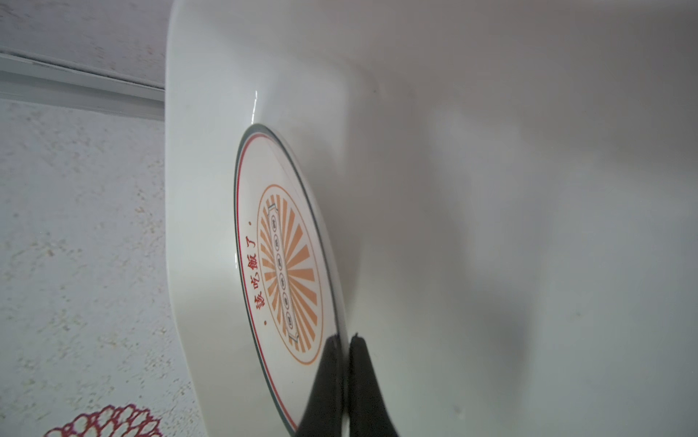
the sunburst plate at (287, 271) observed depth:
16.2 cm
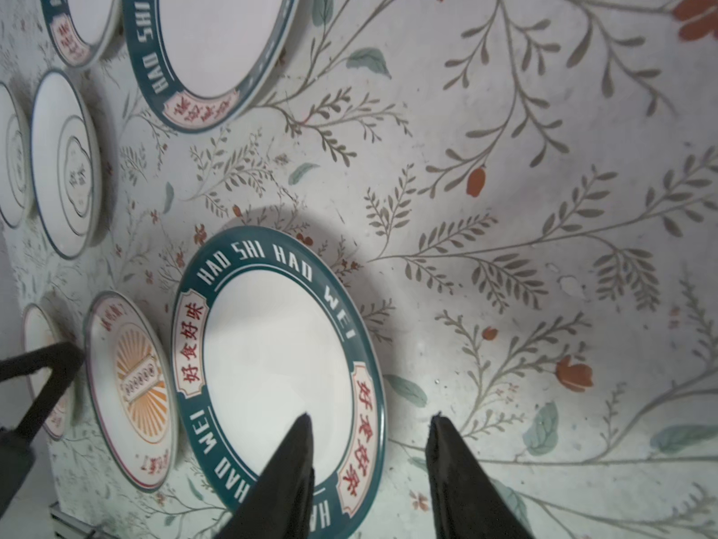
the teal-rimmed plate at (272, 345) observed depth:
20.4 cm
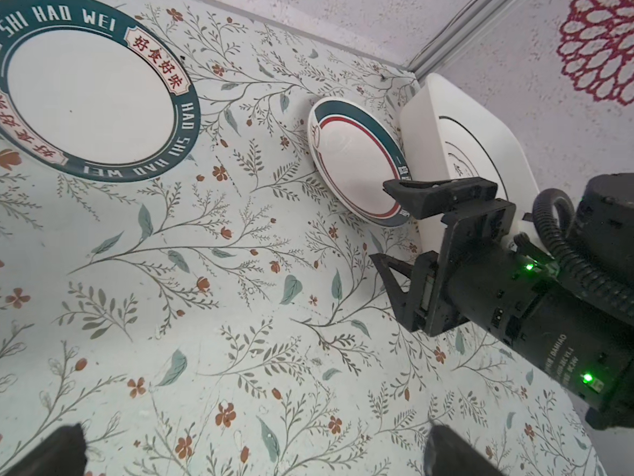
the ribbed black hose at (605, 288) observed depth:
19.9 cm
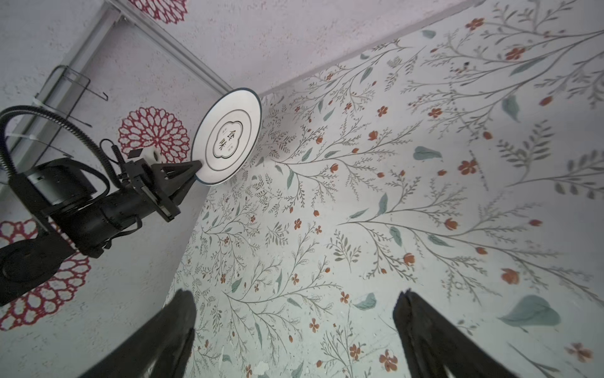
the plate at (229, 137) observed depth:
39.6 cm
